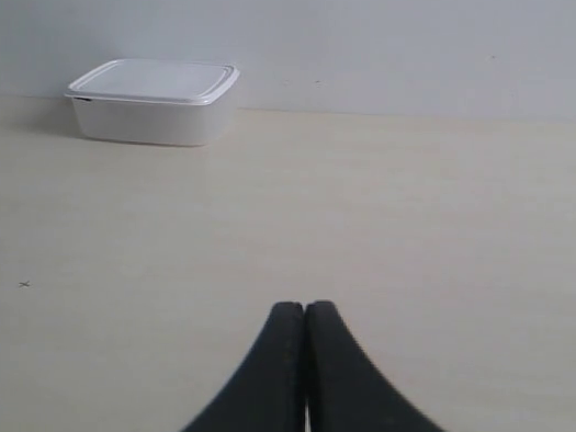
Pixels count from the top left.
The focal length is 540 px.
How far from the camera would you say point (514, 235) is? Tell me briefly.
Relative to the camera, point (514, 235) sits at a depth of 46.7 centimetres.
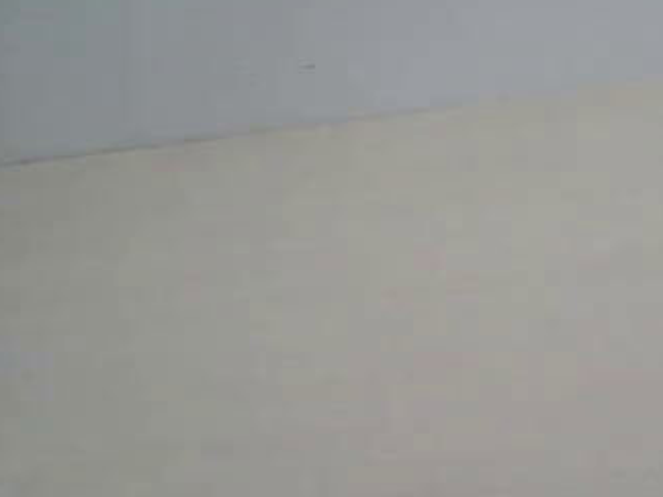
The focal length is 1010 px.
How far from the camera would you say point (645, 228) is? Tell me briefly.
Relative to the camera, point (645, 228) sits at a depth of 51.1 centimetres.
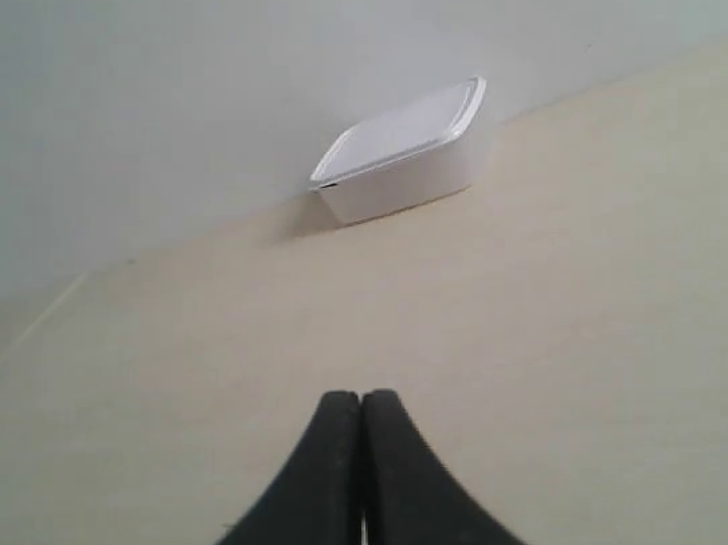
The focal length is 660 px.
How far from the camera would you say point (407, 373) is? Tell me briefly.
Relative to the camera, point (407, 373) sits at a depth of 45.4 centimetres.
